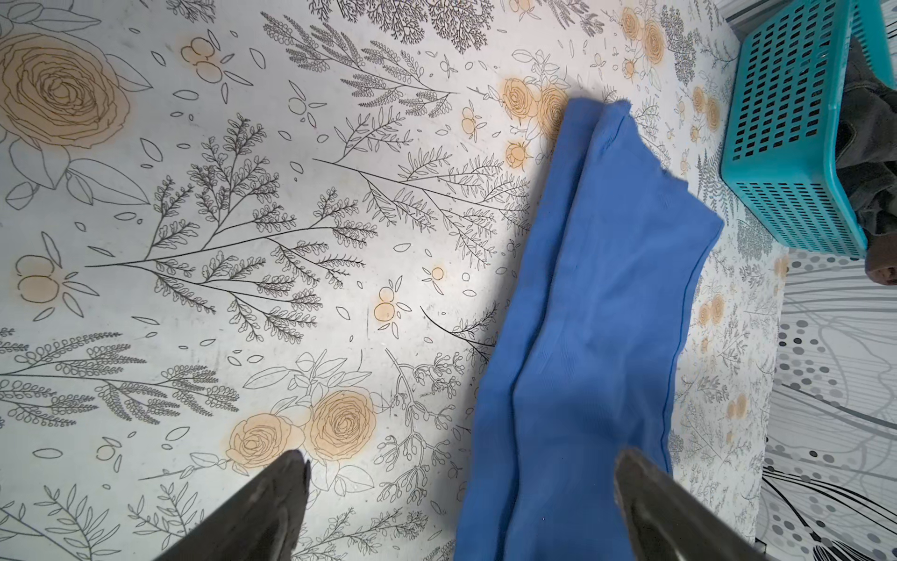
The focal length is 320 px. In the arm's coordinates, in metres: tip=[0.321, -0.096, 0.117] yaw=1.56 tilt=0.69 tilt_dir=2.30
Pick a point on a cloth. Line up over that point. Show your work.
Cloth: at (590, 388)
Spot straight below the gripper: (359, 368)
Error right in the picture ≈ 0.186 m
Error up in the picture ≈ -0.039 m
Picture right, in the arm's axes = (cos(yaw), sin(yaw)) = (cos(1.56), sin(1.56)) = (0.011, 1.000)
Picture up, in the arm's axes = (-sin(yaw), cos(yaw)) = (-1.000, 0.011)
Move = error right × picture right + error up × picture up = 0.186 × (0.011, 1.000) + (-0.039) × (-1.000, 0.011) = (0.041, 0.186) m
Goal = tip + move = (0.321, -0.096) + (0.041, 0.186) = (0.362, 0.090) m
Length of the move = √(0.041² + 0.186²) = 0.190 m
Lined up before moving (within 0.02 m)? 0.190 ≥ 0.02, so no
